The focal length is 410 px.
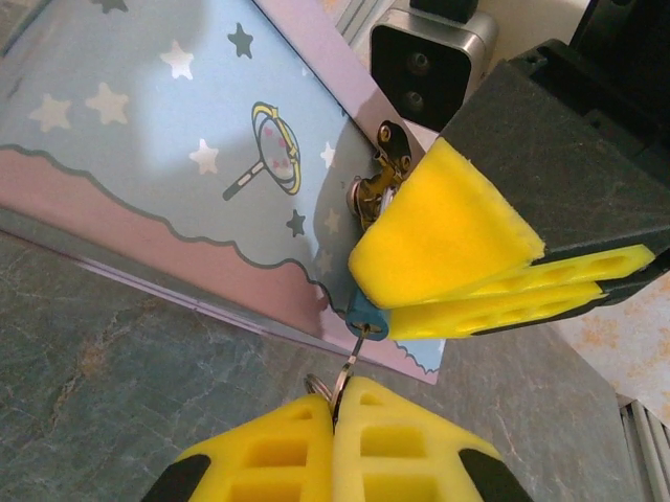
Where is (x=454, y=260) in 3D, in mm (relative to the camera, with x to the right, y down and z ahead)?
(26, 2, 86)

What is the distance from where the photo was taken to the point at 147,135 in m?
0.071

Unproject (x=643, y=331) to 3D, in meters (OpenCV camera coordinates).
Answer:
(0.447, 0.113, 0.582)

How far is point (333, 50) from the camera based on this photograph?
10.3 cm

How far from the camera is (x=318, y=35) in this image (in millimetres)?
98

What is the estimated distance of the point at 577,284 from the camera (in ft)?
0.359

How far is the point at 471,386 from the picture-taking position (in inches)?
14.05

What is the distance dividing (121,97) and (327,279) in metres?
0.063

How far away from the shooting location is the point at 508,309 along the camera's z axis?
0.109 m

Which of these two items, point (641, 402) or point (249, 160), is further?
point (641, 402)

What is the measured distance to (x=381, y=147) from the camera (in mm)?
124

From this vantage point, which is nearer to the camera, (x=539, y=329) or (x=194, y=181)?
(x=194, y=181)

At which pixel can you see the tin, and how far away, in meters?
(127, 137), 0.068 meters

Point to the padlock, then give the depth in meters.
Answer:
(366, 315), 0.098 meters

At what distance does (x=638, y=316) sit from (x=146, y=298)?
65.1 centimetres

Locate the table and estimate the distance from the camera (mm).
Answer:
[127,357], 193 mm

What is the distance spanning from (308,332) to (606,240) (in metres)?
0.069

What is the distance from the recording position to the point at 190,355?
21.4 centimetres

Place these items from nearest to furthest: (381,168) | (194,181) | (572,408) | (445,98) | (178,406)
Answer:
(194,181) → (381,168) → (445,98) → (178,406) → (572,408)

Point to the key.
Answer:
(351, 359)

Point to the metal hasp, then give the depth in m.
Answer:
(379, 178), 0.124 m
